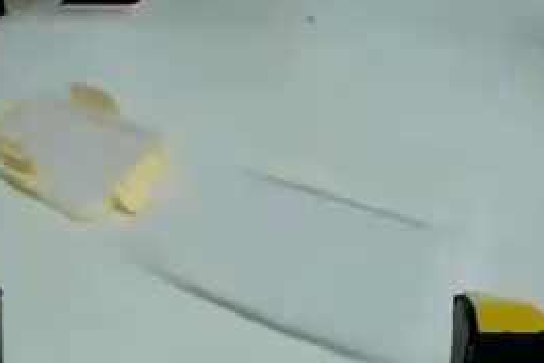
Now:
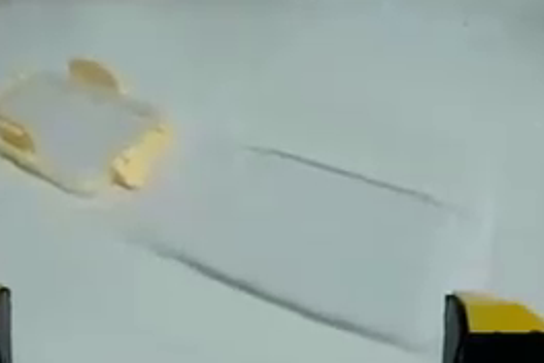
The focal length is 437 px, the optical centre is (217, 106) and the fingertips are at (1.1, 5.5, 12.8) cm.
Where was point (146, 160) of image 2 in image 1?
[146, 185]
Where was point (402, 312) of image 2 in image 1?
[401, 334]
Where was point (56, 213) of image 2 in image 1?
[56, 237]
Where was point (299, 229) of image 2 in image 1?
[297, 255]
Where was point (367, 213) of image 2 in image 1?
[364, 237]
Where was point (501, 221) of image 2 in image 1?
[496, 241]
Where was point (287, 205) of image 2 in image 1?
[284, 230]
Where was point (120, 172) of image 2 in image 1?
[120, 197]
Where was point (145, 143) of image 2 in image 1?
[144, 167]
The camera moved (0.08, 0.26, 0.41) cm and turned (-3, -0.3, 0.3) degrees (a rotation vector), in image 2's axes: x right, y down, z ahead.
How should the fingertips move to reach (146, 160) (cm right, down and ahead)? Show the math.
Same point in image 1: (146, 185)
Lens distortion: small
Corrected for the turn = (146, 185) rotated by (3, 0.3, -0.3) degrees = (149, 162)
Disparity in x = 149 - 146 = 3 px, too small to triangulate
Depth ~ 31.5 cm
Right of the camera = (x - centre x) * depth / focal length = (146 - 217) * 31.5 / 437 = -5.1 cm
Down from the camera = (y - centre y) * depth / focal length = (160 - 106) * 31.5 / 437 = 3.9 cm
From the fingertips = (right, down, depth) - fingertips = (-5.1, 3.9, 31.5) - (1.1, 5.5, 12.8) = (-6.2, -1.6, 18.7) cm
Would closing now pinch that exact spot? no
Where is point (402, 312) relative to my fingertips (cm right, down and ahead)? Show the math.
Same point in image 1: (401, 334)
Lens distortion: too large to triangulate
Depth ~ 20.2 cm
Right of the camera ~ 10.0 cm
Down from the camera ~ 11.2 cm
From the fingertips = (right, down, depth) - fingertips = (10.0, 11.2, 20.2) - (1.1, 5.5, 12.8) = (8.9, 5.7, 7.4) cm
Would closing now pinch that exact spot? no
